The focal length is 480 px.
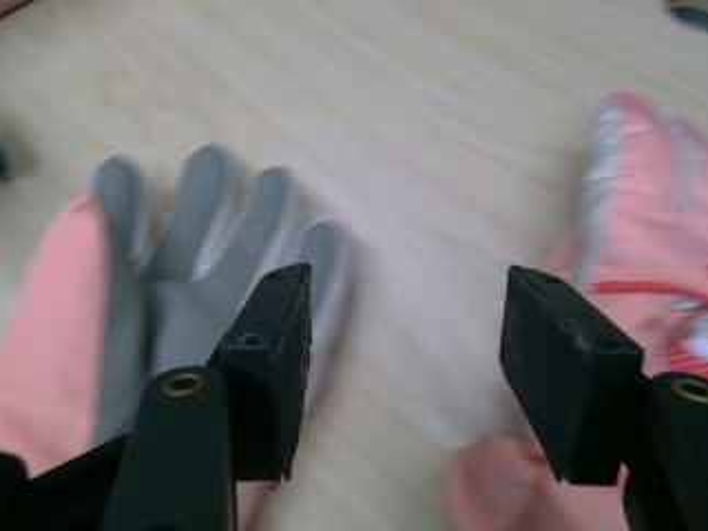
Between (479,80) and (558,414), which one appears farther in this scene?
(479,80)

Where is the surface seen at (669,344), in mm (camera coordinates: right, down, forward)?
(100, 25, 150)

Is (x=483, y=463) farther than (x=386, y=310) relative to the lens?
No

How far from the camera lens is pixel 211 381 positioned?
6.7 centimetres

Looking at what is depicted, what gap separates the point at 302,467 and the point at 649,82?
0.25 m

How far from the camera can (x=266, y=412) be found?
0.07 meters

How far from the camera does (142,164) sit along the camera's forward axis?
24.3 cm

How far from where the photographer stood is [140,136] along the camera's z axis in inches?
9.94

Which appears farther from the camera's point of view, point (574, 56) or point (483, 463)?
point (574, 56)

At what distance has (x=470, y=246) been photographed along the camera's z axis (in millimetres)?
212

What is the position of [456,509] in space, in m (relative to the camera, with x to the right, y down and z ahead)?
(0.031, 0.073, 0.142)

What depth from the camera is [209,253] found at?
7.63 inches

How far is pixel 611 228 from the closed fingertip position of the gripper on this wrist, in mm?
88

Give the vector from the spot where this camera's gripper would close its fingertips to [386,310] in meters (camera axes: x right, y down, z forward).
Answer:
(0.003, 0.012, 0.089)

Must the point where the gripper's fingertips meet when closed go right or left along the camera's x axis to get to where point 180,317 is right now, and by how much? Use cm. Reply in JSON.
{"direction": "left", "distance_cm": 7.2}

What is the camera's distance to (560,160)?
0.755ft

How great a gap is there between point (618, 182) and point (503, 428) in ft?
0.32

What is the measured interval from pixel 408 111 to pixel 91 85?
0.589ft

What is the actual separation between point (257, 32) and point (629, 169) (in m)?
0.22

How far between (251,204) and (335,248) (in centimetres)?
3.9

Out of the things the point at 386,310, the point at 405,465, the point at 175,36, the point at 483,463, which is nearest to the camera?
the point at 483,463

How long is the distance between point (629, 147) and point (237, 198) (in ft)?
0.51

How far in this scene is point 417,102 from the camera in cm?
25.2

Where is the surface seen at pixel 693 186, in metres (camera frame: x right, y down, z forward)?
(0.118, -0.027, 0.165)

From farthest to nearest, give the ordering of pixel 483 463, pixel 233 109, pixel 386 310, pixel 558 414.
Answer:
pixel 233 109 → pixel 386 310 → pixel 483 463 → pixel 558 414

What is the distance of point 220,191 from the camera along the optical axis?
0.664 ft

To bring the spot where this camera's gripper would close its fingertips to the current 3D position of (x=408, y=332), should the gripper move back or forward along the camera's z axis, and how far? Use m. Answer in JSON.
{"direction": "forward", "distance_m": 0.084}
